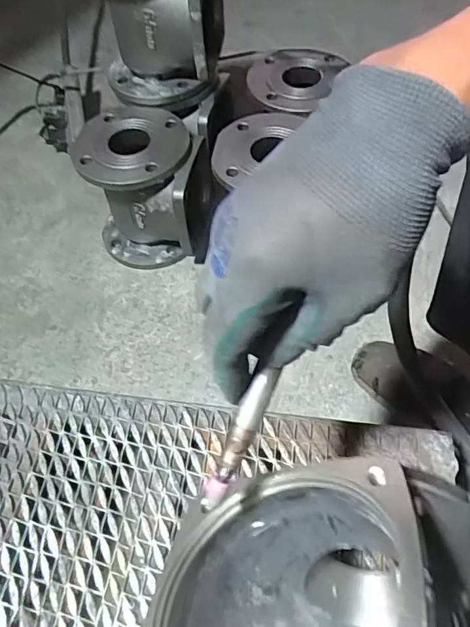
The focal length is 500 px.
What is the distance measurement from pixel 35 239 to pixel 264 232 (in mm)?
799

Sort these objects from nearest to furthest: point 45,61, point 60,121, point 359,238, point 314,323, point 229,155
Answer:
point 359,238 → point 314,323 → point 229,155 → point 60,121 → point 45,61

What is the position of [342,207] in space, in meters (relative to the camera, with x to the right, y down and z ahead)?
(0.043, -0.043, 0.202)

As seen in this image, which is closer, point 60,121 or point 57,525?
point 57,525

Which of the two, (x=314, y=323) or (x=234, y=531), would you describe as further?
(x=234, y=531)

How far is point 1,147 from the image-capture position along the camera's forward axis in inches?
40.47

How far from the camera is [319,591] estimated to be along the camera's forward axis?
36.6 cm

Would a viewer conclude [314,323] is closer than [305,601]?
Yes

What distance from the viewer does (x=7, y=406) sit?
53.0cm

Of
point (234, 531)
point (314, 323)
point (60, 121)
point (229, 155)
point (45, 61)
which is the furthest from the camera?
point (45, 61)

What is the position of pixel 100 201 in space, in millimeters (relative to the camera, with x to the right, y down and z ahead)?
(-251, -208, 936)

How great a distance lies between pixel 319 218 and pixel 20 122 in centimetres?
105.2

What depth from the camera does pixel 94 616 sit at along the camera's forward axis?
421 mm

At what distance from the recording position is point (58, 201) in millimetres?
955

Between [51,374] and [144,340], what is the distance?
0.490 feet

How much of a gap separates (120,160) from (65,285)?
0.245 m

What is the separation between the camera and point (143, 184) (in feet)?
2.293

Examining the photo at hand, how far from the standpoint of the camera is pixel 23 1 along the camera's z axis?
41.32 inches

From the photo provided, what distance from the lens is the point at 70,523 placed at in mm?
466

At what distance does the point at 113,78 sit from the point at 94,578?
689 mm

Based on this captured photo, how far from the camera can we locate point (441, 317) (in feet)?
1.839

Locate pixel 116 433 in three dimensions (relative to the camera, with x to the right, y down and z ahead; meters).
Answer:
(-0.121, 0.122, 0.510)

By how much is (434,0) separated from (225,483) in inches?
48.98
